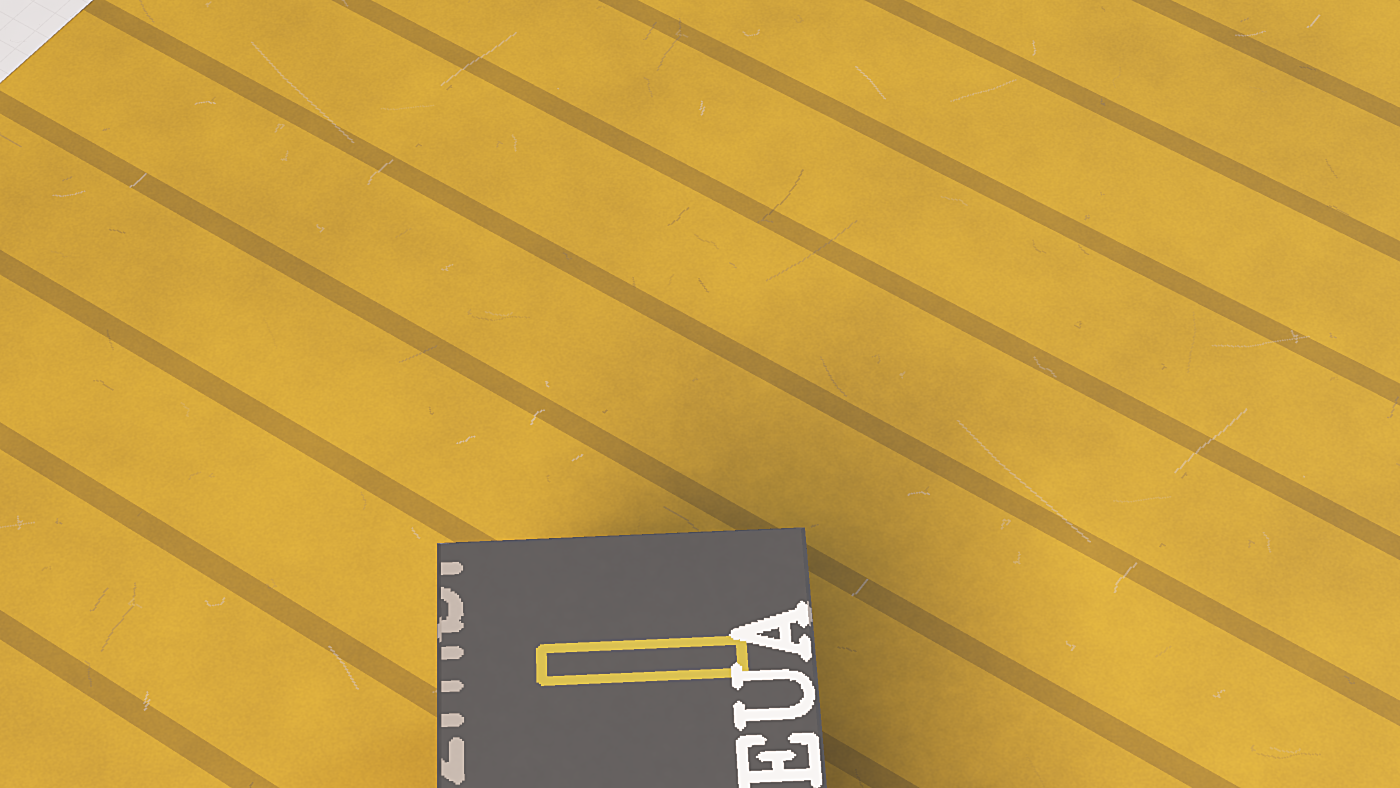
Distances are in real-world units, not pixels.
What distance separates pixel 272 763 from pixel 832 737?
127 mm

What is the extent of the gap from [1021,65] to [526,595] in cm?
34.4

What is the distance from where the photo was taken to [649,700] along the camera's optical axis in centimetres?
55.0

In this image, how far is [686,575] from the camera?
1.857 ft

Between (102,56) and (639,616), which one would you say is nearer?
(639,616)

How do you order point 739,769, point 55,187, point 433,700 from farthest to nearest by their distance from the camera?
1. point 55,187
2. point 433,700
3. point 739,769

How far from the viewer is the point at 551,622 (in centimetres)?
56.0

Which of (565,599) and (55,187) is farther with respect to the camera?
(55,187)

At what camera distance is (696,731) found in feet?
1.794

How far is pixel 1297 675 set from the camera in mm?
747

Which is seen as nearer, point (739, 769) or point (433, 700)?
point (739, 769)

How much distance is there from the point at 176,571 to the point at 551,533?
0.291 feet

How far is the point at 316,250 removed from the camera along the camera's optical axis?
825 mm

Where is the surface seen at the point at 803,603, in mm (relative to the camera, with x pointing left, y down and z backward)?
(-18, 36, -562)

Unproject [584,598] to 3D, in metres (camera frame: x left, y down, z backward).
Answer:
(0.020, 0.035, -0.563)

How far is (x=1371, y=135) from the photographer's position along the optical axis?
848 mm

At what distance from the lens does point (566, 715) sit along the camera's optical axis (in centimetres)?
54.9

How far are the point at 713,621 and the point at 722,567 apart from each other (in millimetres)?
11

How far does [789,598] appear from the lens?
1.847 ft

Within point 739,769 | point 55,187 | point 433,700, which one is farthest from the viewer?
point 55,187

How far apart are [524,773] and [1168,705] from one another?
24.2cm

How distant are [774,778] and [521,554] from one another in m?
0.063

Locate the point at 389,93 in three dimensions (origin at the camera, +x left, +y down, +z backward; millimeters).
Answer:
(82, -79, -858)
